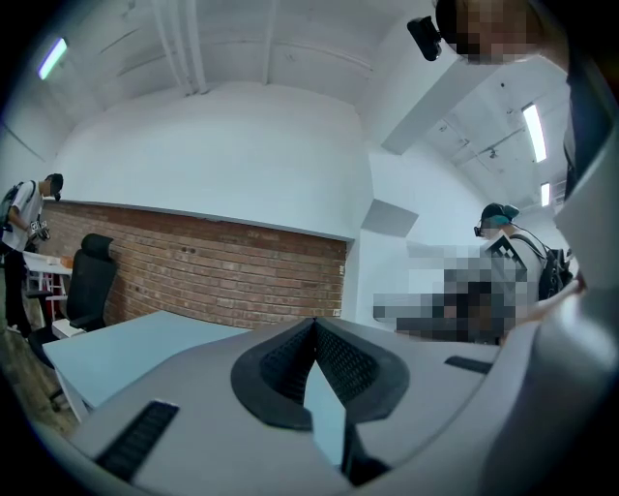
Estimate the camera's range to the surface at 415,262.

115.6 cm.

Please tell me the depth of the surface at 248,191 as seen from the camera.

84.7 cm.

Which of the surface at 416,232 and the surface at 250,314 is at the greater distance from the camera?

The surface at 416,232.

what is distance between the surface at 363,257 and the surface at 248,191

83.7 cm.

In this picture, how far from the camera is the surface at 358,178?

100.4 cm.

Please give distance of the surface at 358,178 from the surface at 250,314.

120.7 cm.

